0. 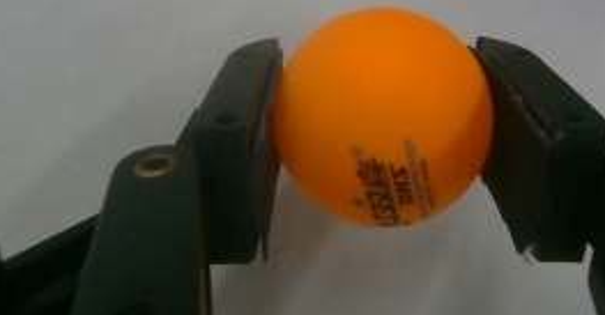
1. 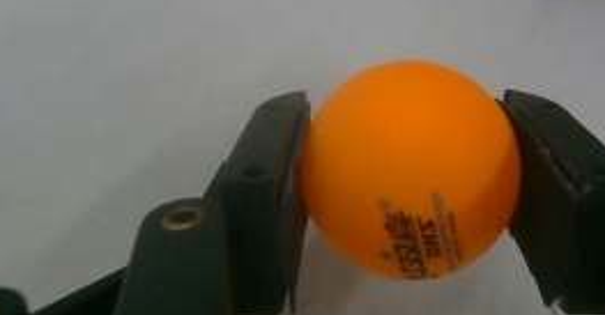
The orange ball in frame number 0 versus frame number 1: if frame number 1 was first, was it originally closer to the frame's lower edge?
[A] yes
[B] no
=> [A] yes
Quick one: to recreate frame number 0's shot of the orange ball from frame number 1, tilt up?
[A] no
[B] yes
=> [A] no
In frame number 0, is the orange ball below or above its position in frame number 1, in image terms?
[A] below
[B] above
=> [B] above
